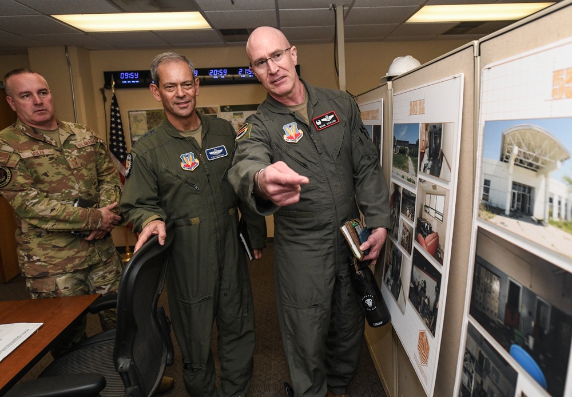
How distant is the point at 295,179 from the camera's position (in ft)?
2.95

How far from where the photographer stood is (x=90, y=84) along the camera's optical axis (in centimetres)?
422

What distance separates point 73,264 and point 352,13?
2.92 meters

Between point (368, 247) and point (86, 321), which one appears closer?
point (368, 247)

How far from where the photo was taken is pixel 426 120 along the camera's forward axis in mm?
1032

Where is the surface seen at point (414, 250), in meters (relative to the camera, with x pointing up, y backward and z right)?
(-0.17, -1.16, 0.41)

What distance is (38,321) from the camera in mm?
1318

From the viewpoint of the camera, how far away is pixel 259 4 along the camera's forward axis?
2.83 meters

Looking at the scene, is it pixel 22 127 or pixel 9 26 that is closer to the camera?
pixel 22 127

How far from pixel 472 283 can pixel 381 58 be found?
416cm

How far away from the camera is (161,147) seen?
1.62 m

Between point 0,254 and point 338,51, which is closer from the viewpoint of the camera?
point 338,51

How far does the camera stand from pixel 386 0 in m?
2.89

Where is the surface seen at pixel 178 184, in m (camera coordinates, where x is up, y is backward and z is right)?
(0.06, -1.60, -0.48)

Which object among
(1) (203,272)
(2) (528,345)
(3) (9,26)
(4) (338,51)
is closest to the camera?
(2) (528,345)

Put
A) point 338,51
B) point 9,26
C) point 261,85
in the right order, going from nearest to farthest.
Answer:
point 338,51
point 9,26
point 261,85

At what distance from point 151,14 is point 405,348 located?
3.14 m

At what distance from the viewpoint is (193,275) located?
1628 millimetres

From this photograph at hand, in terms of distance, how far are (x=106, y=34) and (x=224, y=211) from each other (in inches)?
115

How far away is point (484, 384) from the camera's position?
0.77 metres

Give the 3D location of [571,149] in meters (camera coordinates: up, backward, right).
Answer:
(0.07, -0.53, 0.42)

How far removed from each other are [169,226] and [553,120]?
1.16 meters

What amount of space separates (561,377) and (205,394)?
1588mm
